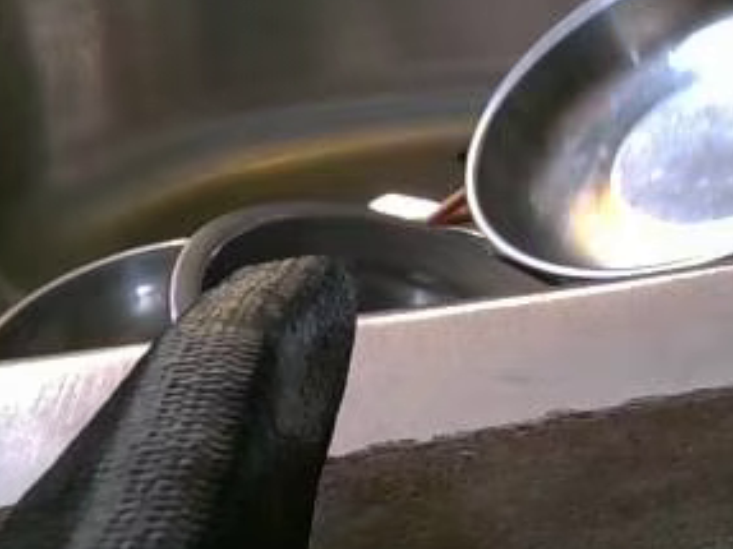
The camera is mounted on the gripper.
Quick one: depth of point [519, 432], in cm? About 11.3 centimeters.
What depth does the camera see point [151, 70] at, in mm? It's 546 millimeters away.
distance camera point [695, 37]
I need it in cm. Approximately 35.2 centimeters.
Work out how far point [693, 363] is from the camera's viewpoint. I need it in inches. Looks like 4.7 inches.
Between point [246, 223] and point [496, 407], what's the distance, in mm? I get 211 millimeters.
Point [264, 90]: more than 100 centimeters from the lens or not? No.
